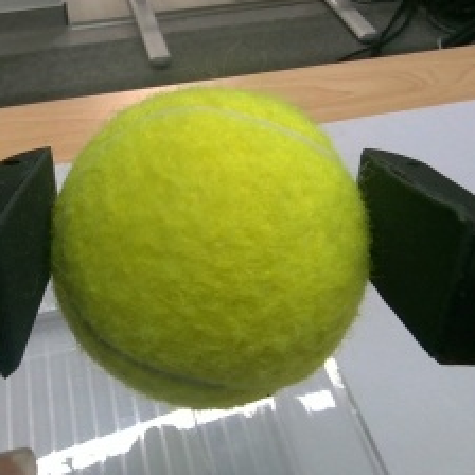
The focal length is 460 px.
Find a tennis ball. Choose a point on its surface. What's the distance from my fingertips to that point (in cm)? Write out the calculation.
Where the fingertips would meet: pixel (196, 200), depth ≈ 10.8 cm
Tennis ball: pixel (210, 240), depth ≈ 8.4 cm
Ahead = object depth − fingertip depth = 8.4 − 10.8 = -2.4 cm
Right of the fingertips ≈ 0.2 cm
Down from the fingertips ≈ 0.8 cm
Distance = √(ahead² + right² + down²) = √((-2.4)² + 0.2² + 0.8²) = 2.5 cm
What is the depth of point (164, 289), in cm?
8.6
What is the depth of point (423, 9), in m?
1.814
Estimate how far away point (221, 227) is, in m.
0.084
